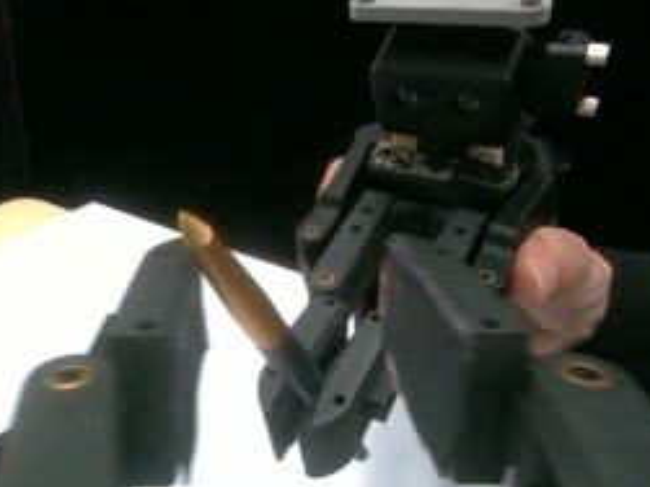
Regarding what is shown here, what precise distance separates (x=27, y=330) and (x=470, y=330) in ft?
1.27

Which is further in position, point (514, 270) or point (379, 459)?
point (379, 459)

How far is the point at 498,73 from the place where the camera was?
16.8 cm

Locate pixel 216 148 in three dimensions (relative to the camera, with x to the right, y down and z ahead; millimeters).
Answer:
(-252, -217, 1269)

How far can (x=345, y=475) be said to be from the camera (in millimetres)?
331

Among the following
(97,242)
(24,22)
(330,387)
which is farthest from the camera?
(24,22)

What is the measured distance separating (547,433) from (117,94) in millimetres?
1400

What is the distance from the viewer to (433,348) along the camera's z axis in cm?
8.5

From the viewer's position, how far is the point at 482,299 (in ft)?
0.27

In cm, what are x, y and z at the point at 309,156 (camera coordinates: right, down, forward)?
(-3.7, -18.5, 120.8)

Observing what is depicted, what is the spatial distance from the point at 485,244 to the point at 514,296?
17 millimetres

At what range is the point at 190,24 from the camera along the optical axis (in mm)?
1191

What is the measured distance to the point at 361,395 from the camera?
0.13 m

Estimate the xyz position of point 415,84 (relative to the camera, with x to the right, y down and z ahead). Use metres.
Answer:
(0.027, -0.049, 0.179)

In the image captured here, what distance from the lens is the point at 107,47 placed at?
1.27 meters

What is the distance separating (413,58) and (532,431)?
0.13 meters

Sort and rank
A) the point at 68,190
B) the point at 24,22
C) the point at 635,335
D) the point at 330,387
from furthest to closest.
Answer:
the point at 68,190, the point at 24,22, the point at 635,335, the point at 330,387

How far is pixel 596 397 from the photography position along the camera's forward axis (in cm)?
6.9

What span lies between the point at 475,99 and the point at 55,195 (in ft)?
4.97

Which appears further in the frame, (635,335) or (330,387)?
(635,335)

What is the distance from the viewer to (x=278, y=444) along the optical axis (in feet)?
0.45

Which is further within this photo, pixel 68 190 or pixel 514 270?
pixel 68 190

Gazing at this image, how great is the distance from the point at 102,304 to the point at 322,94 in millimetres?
821
